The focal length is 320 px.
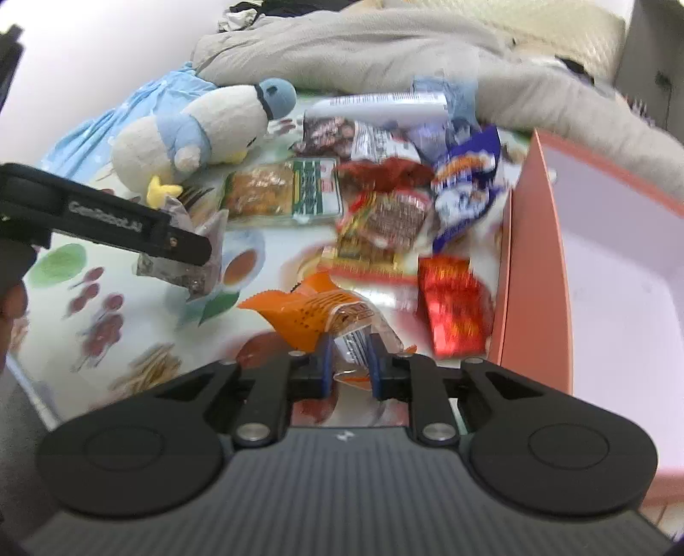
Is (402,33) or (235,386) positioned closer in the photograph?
(235,386)

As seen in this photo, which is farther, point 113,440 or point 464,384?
point 464,384

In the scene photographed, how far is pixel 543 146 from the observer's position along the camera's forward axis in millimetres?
297

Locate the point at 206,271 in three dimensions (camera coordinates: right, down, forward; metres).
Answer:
(-0.094, 0.003, 0.196)

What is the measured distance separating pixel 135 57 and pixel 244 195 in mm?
1404

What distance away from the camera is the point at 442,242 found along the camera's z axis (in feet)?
0.997

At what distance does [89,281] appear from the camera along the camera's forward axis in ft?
0.862

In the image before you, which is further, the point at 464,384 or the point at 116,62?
the point at 116,62

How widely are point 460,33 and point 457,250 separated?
0.666 meters

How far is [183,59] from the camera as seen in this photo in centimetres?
127.4

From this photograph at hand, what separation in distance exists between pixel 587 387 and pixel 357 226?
28.4 centimetres

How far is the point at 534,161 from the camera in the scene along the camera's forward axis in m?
0.269

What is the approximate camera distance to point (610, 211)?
298mm

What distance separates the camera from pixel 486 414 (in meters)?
0.064

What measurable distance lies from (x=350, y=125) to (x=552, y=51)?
1.604 m

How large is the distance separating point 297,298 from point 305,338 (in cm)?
2.0

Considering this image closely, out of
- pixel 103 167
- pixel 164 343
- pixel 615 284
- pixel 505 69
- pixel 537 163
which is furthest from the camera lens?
pixel 505 69

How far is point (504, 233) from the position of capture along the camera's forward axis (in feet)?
1.101

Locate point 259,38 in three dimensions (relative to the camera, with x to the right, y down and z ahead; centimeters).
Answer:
(-24.7, -63.6, 69.2)

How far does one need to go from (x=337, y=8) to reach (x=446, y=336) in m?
1.406

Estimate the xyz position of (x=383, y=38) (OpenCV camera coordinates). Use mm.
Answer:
(79, -507, 571)

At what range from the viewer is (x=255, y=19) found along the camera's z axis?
1.174m

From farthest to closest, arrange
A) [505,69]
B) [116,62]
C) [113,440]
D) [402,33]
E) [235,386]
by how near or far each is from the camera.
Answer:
[116,62] > [402,33] > [505,69] > [235,386] > [113,440]
